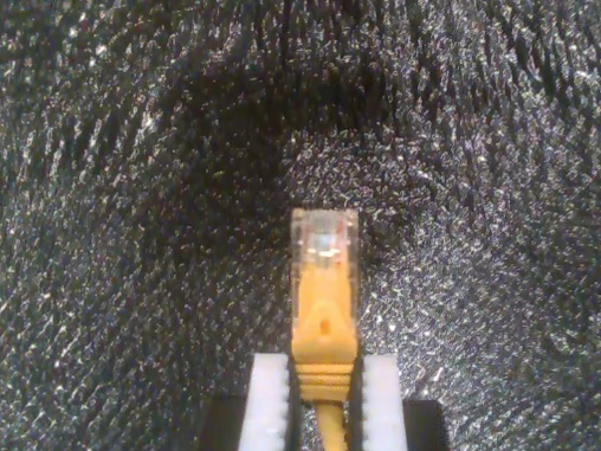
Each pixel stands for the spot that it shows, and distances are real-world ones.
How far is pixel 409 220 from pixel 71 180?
0.643ft

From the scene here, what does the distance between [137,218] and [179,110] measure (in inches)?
2.62

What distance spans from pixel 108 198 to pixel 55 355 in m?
0.096

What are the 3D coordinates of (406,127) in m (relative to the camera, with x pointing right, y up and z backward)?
(0.062, 0.057, -0.418)

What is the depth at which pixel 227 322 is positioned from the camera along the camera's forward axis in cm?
42.0

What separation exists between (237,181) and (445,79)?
0.444 feet

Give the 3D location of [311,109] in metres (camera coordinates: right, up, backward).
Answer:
(0.007, 0.067, -0.418)

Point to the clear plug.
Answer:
[323, 247]

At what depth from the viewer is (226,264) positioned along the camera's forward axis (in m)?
0.420

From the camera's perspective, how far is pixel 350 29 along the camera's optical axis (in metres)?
0.416

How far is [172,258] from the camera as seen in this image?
420mm

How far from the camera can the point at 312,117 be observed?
0.418 metres

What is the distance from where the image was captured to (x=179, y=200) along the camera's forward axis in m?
0.419

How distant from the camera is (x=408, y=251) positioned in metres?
0.418

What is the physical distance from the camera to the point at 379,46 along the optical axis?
0.417 meters
